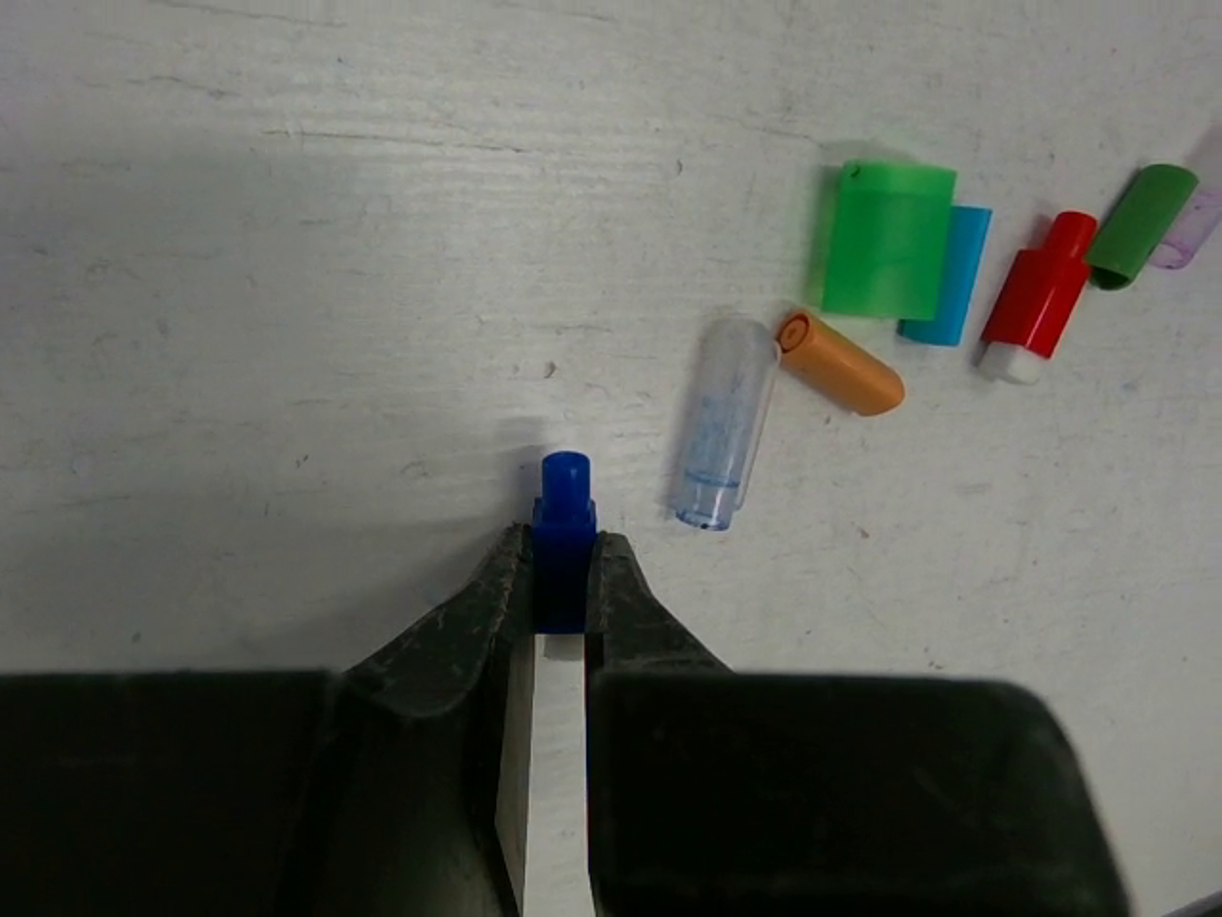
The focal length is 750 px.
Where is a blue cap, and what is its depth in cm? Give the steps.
Position in the image: (969, 220)
Edge pixels: (927, 342), (961, 207)
Size in the image = √((961 - 927)² + (342 - 207)²) = 139 px
Physical size ≈ 3.0 cm
Distance = focal length · physical size / size in the image = 750 · 3.0 / 139 = 16.2 cm
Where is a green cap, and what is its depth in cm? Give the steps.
Position in the image: (1156, 195)
Edge pixels: (1114, 209), (1160, 240)
Size in the image = √((1160 - 1114)² + (240 - 209)²) = 55 px
Physical size ≈ 1.3 cm
Distance = focal length · physical size / size in the image = 750 · 1.3 / 55 = 17.7 cm
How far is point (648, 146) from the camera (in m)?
0.140
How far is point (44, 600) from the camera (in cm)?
12.4
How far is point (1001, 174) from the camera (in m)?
0.173
